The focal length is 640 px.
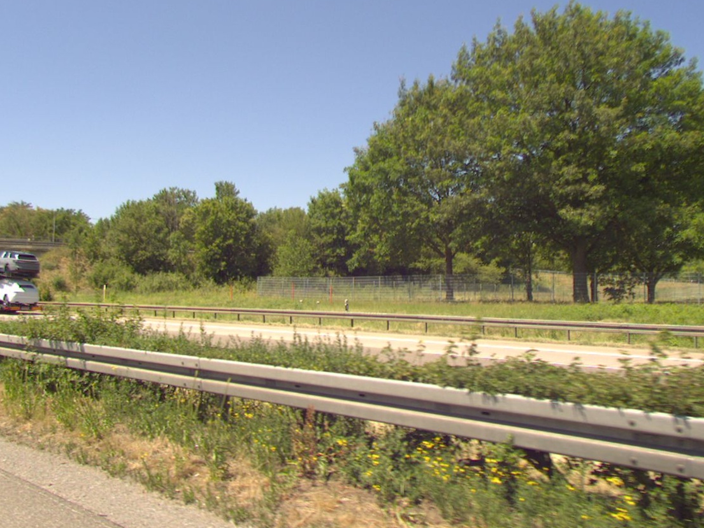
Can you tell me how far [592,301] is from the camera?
35.1m

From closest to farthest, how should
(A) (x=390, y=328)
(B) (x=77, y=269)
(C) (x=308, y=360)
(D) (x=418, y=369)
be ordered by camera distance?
1. (D) (x=418, y=369)
2. (C) (x=308, y=360)
3. (A) (x=390, y=328)
4. (B) (x=77, y=269)

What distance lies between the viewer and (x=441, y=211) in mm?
43616

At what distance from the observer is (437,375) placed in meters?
11.6

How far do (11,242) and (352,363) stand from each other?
242ft

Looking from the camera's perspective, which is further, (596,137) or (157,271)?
(157,271)

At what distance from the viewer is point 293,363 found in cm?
1330

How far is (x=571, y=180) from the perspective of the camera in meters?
32.3

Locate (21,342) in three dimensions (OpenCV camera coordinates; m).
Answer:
(-4.28, 1.00, 8.12)

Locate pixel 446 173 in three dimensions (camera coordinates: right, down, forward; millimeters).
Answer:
(5543, -5168, 37752)

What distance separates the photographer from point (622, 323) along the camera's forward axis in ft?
82.5

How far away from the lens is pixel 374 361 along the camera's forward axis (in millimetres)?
14161

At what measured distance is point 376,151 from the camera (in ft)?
145

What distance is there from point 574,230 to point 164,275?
175 ft

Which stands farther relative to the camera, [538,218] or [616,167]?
[538,218]

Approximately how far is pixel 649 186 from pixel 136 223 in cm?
5706

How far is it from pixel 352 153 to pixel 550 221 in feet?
50.0

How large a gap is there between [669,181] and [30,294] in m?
39.8

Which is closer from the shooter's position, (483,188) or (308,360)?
(308,360)

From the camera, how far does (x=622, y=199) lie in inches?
1330

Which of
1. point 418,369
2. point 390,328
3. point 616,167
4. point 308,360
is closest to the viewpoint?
point 418,369

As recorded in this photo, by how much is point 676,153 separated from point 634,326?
15409 mm

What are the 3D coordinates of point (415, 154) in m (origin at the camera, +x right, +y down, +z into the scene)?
(4.10, -6.89, 41.33)
